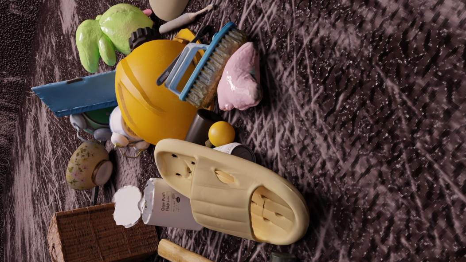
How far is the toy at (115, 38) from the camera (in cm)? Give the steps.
Opposite edges: (79, 58), (152, 21)
Physical span across the view ≈ 18.5 cm
Span in the image = √((152 - 79)² + (58 - 21)²) = 82 px
Focal length ≈ 410 px
Distance = focal length · physical span / span in the image = 410 · 18.5 / 82 = 92.5 cm
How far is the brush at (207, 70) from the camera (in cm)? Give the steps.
Opposite edges: (233, 22), (180, 100)
Physical span across the view ≈ 14.3 cm
Span in the image = √((233 - 180)² + (100 - 22)²) = 94 px
Distance = focal length · physical span / span in the image = 410 · 14.3 / 94 = 62.4 cm
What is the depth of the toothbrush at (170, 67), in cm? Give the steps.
Opposite edges: (209, 25), (156, 84)
Physical span across the view ≈ 13.1 cm
Span in the image = √((209 - 156)² + (84 - 25)²) = 79 px
Distance = focal length · physical span / span in the image = 410 · 13.1 / 79 = 68.0 cm
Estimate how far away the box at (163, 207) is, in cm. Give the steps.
Opposite edges: (115, 222), (202, 226)
Physical span across the view ≈ 14.3 cm
Span in the image = √((202 - 115)² + (226 - 222)²) = 87 px
Distance = focal length · physical span / span in the image = 410 · 14.3 / 87 = 67.4 cm
